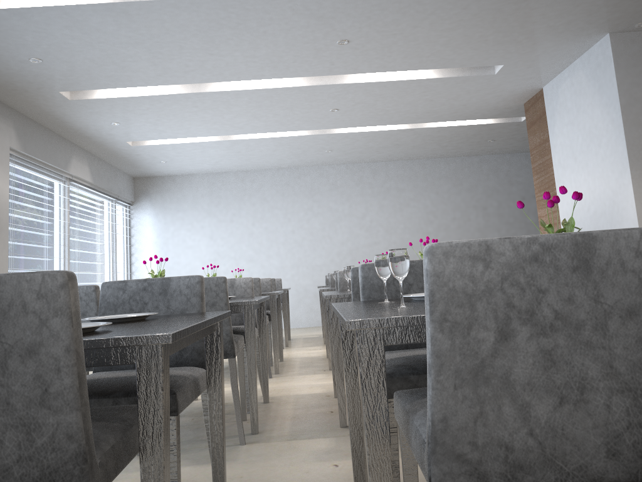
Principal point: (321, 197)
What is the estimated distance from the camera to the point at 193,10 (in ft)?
11.9

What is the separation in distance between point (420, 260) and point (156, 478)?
1.23 meters

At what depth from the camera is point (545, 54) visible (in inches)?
189

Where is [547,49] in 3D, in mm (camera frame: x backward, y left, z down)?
(-4693, -1919, -1252)

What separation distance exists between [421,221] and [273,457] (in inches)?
266

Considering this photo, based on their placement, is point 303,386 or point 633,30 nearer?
point 303,386

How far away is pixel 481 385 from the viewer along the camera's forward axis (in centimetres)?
86

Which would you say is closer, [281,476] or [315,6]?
[281,476]

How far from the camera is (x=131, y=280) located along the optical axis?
1989mm

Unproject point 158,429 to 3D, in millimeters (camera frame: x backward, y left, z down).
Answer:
(-1050, 308, 439)

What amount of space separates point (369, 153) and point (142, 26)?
191 inches

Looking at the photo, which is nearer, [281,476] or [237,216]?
[281,476]

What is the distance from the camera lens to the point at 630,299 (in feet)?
2.79

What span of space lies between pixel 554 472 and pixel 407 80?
4656 mm

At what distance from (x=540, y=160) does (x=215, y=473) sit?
513 cm

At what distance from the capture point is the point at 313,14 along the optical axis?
12.4 ft

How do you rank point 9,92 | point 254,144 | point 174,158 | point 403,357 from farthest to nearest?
point 174,158, point 254,144, point 9,92, point 403,357

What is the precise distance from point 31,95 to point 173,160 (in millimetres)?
2922

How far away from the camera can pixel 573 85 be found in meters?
5.06

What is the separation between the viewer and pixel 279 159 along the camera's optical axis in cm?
822

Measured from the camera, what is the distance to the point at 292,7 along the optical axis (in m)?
3.67

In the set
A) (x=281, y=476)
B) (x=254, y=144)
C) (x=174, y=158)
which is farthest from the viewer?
(x=174, y=158)

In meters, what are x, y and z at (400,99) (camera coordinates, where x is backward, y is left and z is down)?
(-5.77, -0.83, -1.02)
